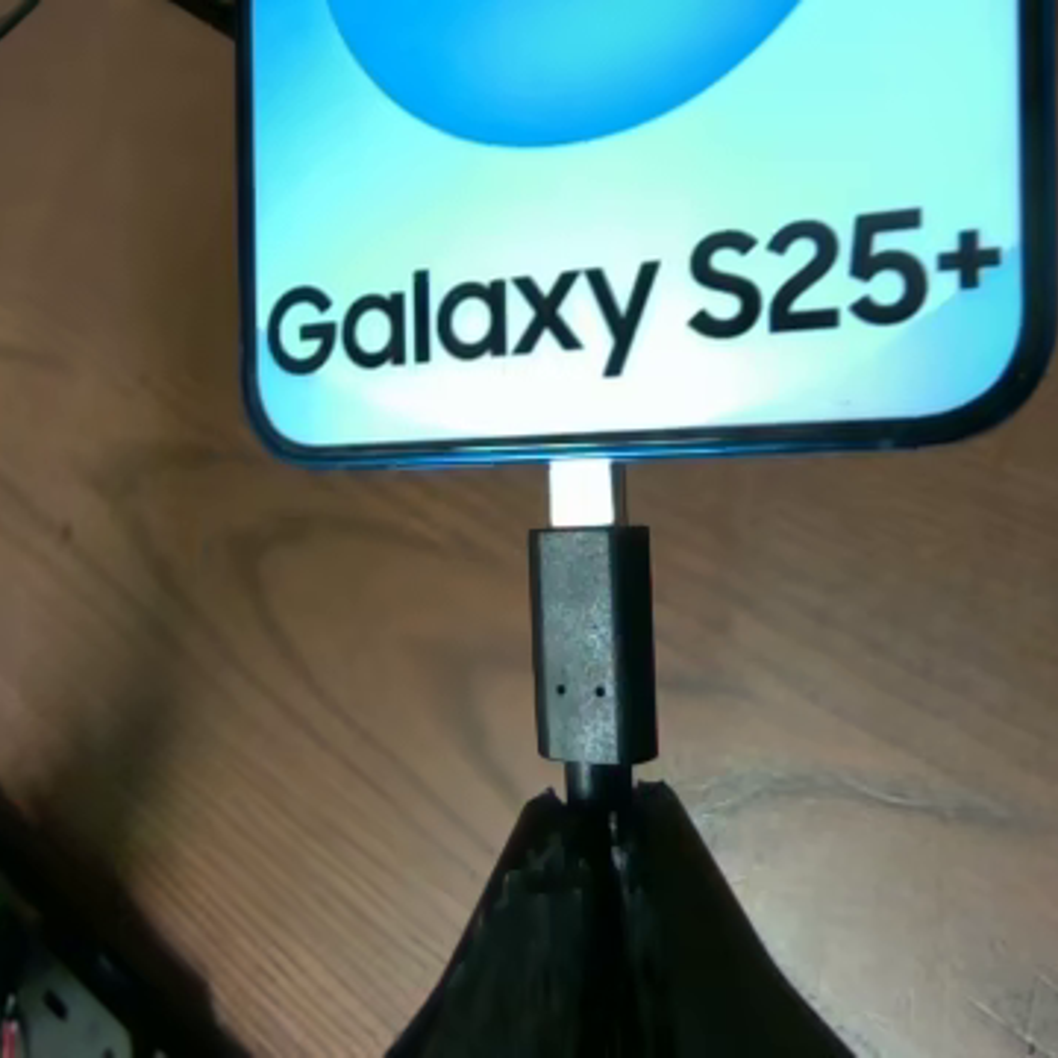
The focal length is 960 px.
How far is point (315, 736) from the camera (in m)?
0.349
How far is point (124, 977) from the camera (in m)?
0.367
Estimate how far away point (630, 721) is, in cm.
8.8
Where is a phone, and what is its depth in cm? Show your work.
Pixel: (648, 224)
Endpoints: (242, 232), (1053, 232)
Apparent span = 1053 - 242 = 811 px
Actual span ≈ 6.9 cm
Depth = focal length * actual span / apparent span = 960 * 6.9 / 811 = 8.2 cm
